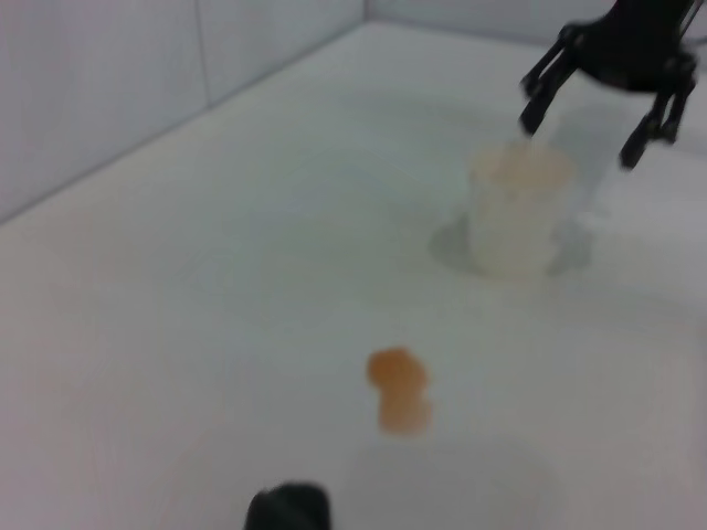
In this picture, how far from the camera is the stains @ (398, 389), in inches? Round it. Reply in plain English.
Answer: The stains @ (398, 389) appears at a camera distance of 15 in.
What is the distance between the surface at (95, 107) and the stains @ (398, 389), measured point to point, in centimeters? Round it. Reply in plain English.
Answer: Measured in 3D, the distance from the surface at (95, 107) to the stains @ (398, 389) is 36 cm.
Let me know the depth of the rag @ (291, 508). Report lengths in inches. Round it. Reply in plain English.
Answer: The z-distance from the camera to the rag @ (291, 508) is 11 in.
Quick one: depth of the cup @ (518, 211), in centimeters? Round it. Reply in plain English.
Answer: The range from the camera to the cup @ (518, 211) is 43 cm.
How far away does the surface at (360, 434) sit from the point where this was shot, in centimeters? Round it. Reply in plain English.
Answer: Seen from the camera, the surface at (360, 434) lies at a depth of 36 cm.
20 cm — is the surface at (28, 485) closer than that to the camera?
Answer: no
